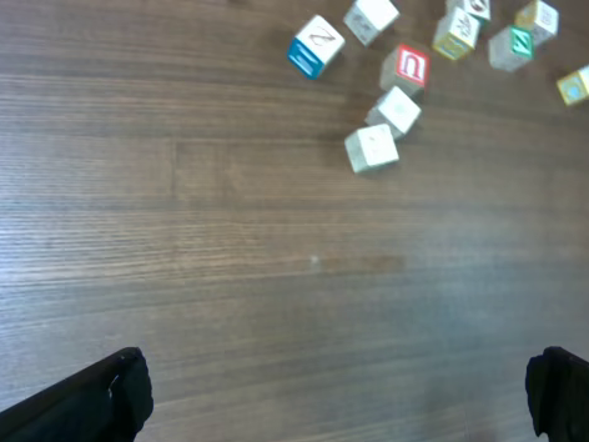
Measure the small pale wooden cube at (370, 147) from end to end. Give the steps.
Physical size ≈ 3.9 cm
Edges: (348, 155), (393, 140)
Size in the image = √((393 - 348)² + (155 - 140)²) = 47 px
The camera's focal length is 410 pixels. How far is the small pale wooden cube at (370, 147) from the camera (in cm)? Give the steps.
Distance = focal length · physical size / size in the image = 410 · 3.9 / 47 = 34.0 cm
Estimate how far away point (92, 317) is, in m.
0.26
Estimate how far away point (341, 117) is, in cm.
35.1
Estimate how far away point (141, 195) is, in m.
0.28
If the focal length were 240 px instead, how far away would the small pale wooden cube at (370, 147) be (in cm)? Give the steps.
Distance = focal length · physical size / size in the image = 240 · 3.9 / 47 = 19.9 cm
